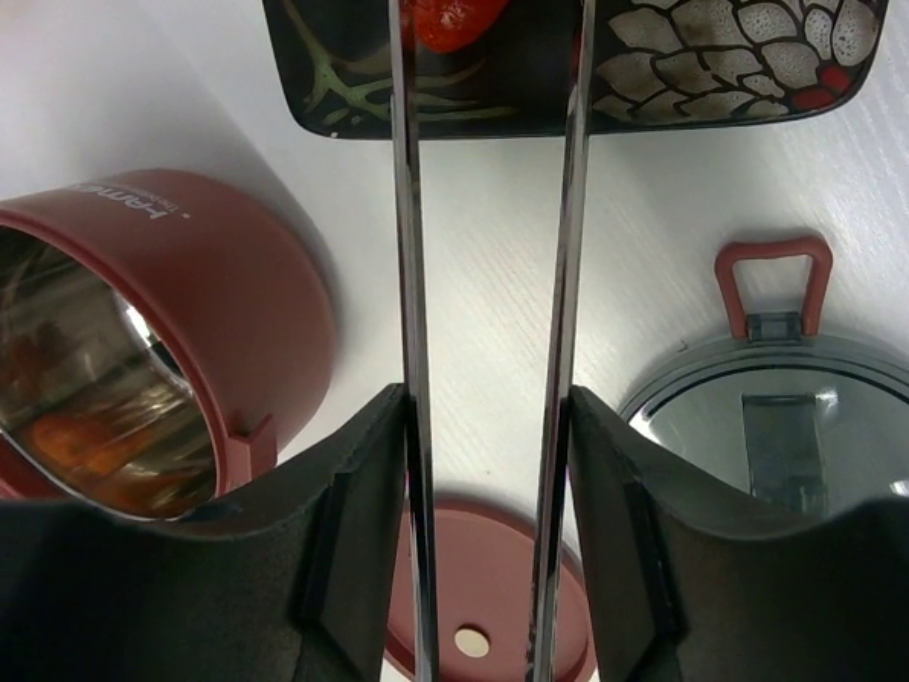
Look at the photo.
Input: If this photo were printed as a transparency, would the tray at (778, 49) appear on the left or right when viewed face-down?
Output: Left
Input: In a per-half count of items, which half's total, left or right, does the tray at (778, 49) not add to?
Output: Left
